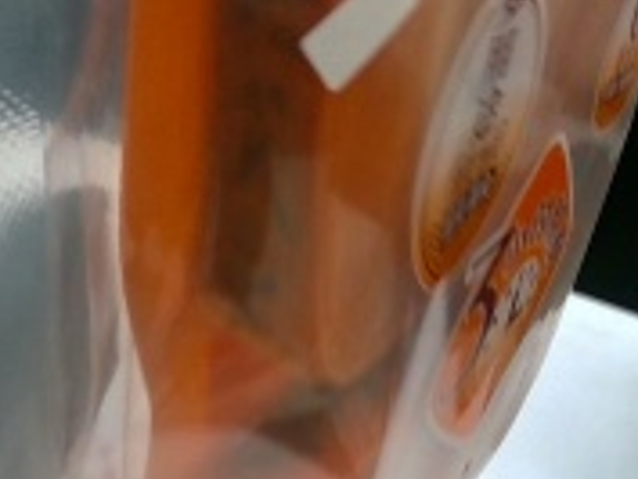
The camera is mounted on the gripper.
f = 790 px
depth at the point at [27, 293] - 63 millimetres
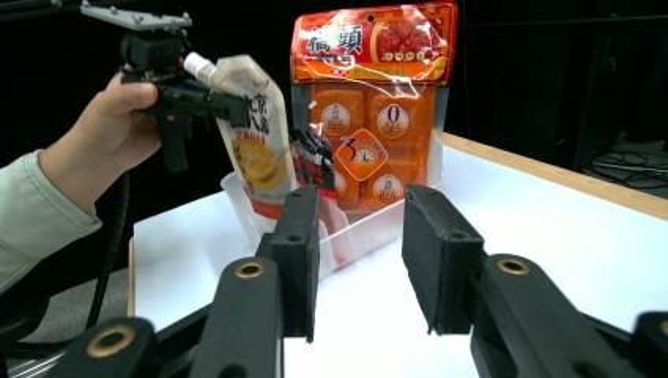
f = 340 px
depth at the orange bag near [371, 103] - 395 millimetres
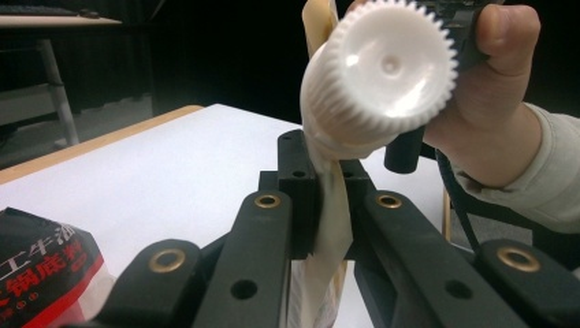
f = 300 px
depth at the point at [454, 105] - 214 millimetres
